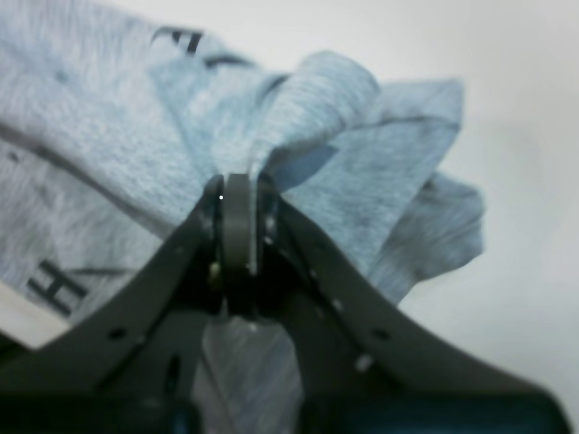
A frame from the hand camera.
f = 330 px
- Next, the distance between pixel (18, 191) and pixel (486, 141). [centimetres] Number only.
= 27.1
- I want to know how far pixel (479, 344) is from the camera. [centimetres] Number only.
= 20.2
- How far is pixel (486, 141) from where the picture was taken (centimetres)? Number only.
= 20.1
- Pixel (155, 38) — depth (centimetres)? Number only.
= 18.3
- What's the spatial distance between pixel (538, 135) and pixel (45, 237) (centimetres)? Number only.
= 28.9
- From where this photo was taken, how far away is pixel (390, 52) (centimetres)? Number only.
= 20.0
